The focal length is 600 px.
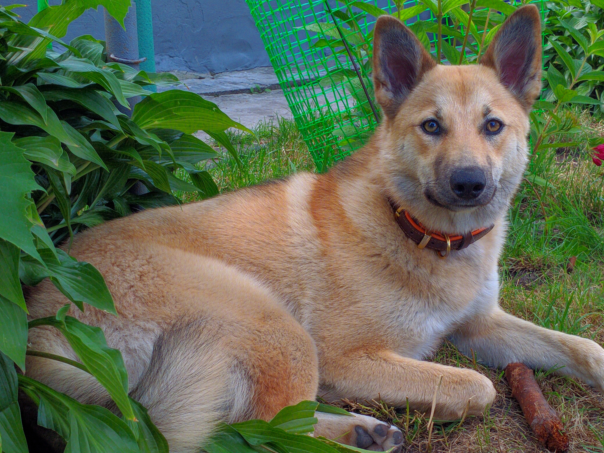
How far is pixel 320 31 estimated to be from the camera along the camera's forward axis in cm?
341

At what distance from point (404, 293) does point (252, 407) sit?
79 cm

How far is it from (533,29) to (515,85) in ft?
0.77

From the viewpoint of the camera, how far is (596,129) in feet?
15.8

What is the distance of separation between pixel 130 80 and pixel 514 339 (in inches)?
74.6

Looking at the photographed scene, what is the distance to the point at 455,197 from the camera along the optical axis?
224 centimetres

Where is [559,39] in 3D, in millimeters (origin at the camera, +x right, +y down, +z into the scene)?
(2335, -1693, 5409)

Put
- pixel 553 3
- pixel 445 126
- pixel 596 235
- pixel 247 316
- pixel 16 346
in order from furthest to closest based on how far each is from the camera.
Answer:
pixel 553 3, pixel 596 235, pixel 445 126, pixel 247 316, pixel 16 346

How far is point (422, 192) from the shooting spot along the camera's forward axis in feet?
7.89

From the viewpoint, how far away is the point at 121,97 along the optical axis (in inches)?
73.2

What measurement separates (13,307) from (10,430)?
31 cm

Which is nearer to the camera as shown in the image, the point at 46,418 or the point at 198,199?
the point at 46,418

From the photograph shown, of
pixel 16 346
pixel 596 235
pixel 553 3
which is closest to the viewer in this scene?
pixel 16 346

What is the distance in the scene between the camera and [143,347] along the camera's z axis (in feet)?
6.30

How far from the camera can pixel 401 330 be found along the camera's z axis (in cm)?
235

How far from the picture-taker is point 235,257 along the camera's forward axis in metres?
2.43

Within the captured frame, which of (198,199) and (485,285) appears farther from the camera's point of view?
(198,199)

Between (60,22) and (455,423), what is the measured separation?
6.33 ft

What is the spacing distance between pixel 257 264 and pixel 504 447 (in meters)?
1.16

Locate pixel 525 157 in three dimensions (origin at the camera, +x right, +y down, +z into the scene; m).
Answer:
(0.95, -0.30, 2.53)

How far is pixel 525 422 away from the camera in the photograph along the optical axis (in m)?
2.11

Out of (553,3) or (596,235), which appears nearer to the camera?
(596,235)

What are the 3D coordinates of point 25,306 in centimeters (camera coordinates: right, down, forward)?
(-61, 18, 135)
